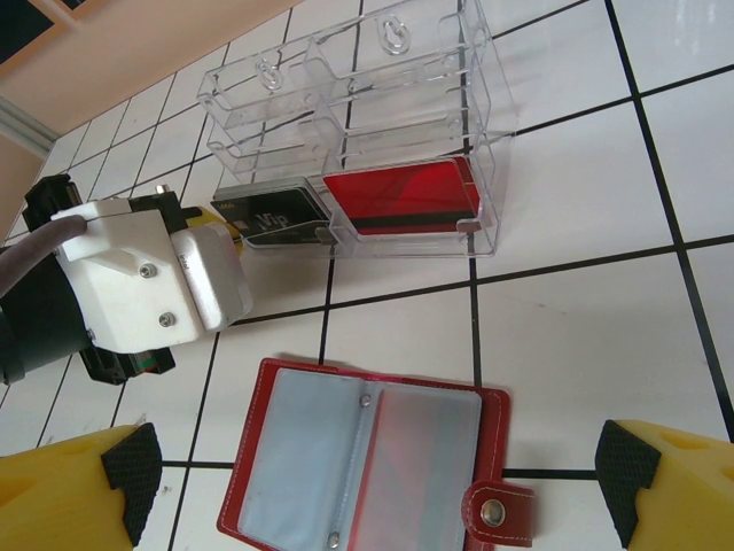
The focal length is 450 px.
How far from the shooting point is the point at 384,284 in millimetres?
287

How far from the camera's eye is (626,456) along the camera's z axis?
0.271 feet

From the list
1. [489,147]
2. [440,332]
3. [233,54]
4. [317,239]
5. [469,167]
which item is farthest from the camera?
[233,54]

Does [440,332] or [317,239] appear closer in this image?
[440,332]

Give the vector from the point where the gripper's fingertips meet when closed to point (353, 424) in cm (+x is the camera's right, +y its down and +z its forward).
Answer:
(-0.9, 4.4, 15.4)

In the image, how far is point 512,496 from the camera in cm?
18.7

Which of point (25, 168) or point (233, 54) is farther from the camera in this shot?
point (25, 168)

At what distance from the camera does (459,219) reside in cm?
25.5

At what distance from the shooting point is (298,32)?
1.614 feet

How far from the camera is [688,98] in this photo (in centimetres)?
24.0

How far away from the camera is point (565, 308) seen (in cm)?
22.5

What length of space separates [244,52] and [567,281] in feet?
1.574

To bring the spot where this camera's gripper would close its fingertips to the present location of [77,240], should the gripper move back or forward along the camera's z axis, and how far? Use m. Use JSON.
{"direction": "forward", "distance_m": 0.059}

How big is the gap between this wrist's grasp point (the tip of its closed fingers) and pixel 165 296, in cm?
11.4

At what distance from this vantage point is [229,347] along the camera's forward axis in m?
0.332

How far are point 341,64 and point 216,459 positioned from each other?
351 mm

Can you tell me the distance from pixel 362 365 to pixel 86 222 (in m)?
0.165

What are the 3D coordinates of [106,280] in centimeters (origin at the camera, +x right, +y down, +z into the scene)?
(-10.2, 0.0, 17.5)

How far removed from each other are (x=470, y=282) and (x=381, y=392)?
0.079 meters

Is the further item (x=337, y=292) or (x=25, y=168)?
(x=25, y=168)

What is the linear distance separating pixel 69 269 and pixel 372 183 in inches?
5.96

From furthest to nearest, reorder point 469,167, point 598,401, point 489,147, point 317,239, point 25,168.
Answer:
point 25,168 → point 317,239 → point 489,147 → point 469,167 → point 598,401

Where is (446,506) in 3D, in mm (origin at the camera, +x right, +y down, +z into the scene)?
(37, 105, 209)

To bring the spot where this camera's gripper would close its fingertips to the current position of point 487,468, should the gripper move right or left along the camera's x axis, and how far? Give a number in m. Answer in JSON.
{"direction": "right", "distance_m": 0.054}

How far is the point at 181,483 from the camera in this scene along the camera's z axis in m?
0.299

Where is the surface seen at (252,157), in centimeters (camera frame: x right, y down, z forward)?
(-10.8, -11.6, 42.8)

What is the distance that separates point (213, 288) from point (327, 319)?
0.430 ft
